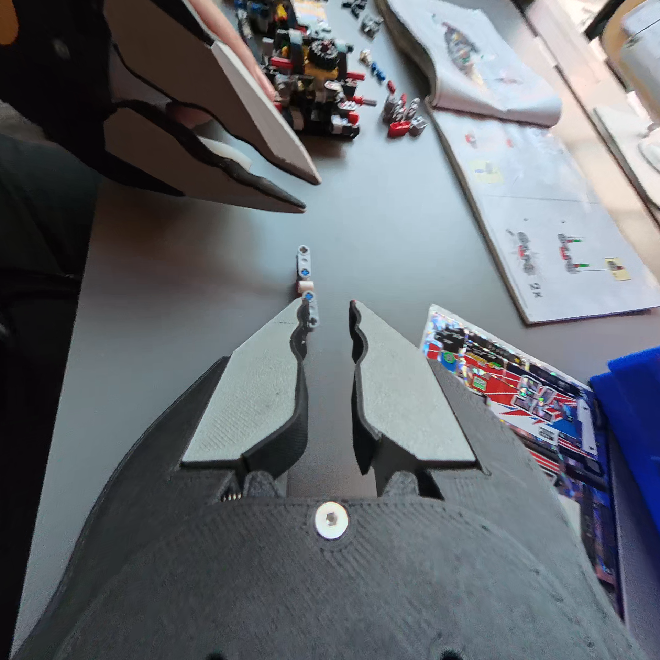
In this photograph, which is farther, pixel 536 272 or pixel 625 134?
pixel 625 134

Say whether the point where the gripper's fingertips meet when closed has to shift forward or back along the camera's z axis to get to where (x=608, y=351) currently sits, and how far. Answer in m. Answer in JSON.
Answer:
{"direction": "forward", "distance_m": 0.084}

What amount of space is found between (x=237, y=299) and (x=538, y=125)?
1.438ft

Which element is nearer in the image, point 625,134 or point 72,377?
point 72,377

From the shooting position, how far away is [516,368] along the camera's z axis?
20.4 cm

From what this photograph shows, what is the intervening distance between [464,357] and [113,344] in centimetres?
21.1

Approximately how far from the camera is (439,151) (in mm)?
280

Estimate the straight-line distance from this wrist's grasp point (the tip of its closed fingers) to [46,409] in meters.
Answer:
0.220

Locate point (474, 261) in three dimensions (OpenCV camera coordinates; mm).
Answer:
(122, -58, 234)

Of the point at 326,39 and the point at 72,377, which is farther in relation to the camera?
the point at 326,39

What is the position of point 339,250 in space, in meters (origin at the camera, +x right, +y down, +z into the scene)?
(0.007, -0.058, 0.200)

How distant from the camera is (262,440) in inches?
2.65

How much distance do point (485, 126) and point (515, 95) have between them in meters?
0.078

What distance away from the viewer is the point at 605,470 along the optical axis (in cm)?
19.1

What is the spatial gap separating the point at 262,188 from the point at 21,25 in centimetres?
10.6

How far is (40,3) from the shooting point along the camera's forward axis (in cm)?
10.5

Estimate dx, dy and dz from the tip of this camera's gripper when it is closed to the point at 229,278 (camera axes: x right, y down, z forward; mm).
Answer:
(-61, -17, 17)

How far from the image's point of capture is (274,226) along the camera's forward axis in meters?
0.193

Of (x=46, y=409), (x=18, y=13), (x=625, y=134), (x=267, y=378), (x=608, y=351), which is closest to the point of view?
(x=267, y=378)

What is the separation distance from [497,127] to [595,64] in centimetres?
45.0

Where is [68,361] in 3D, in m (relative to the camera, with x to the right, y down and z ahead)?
(-0.125, 0.015, 0.132)

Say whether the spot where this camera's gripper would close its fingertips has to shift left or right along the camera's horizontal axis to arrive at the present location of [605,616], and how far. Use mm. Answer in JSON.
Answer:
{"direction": "right", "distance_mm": 43}

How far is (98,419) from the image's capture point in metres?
0.127

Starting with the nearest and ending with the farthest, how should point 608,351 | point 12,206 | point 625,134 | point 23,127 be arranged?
point 608,351 < point 12,206 < point 625,134 < point 23,127

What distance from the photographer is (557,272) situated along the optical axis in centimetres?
25.3

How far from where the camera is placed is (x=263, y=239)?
0.611 feet

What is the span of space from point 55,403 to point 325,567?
256mm
